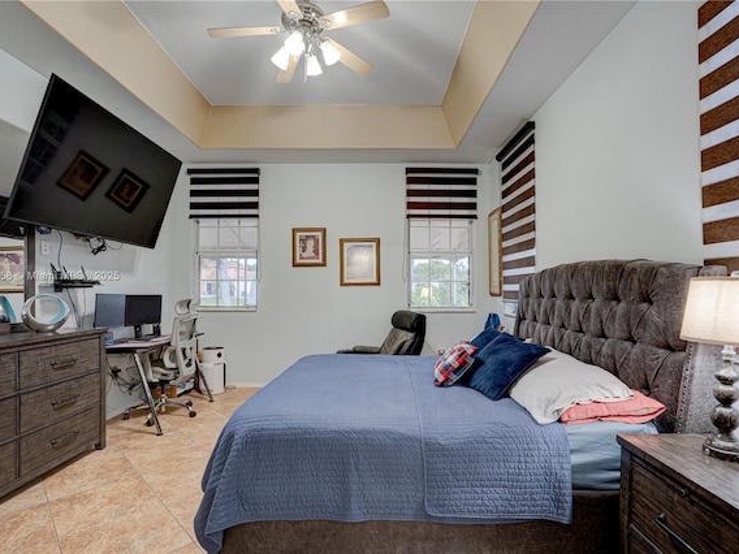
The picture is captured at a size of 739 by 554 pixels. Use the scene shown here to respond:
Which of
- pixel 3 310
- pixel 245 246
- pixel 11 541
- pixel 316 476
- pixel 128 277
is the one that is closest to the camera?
pixel 316 476

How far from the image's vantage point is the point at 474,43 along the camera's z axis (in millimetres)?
2676

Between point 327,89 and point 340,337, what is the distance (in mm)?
2661

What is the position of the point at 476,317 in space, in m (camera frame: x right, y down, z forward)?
(1.27, 0.49, 4.36)

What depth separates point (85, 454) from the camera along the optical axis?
8.64 feet

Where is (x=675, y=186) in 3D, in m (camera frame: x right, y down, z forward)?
(1.40, -0.41, 1.69)

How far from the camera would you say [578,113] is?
8.10 ft

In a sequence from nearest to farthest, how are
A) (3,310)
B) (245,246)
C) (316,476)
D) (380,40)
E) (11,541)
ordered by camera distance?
(316,476) → (11,541) → (3,310) → (380,40) → (245,246)

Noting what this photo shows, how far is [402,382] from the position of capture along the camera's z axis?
2.04 metres

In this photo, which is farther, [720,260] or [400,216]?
[400,216]

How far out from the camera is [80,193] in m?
2.72

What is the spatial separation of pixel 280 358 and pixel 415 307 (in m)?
1.73

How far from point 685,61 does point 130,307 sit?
426 centimetres

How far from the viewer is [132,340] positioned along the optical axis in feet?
11.3

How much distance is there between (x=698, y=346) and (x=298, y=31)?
270cm

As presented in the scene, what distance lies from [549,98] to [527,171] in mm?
591

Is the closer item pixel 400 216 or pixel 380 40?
pixel 380 40

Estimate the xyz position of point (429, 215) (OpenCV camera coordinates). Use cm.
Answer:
(71, -73, 434)

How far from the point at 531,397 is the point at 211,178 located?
417 centimetres

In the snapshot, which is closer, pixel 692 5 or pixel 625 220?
pixel 692 5

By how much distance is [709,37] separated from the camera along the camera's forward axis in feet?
4.90

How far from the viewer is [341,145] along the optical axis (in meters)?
3.89

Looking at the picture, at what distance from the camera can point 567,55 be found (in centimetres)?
232
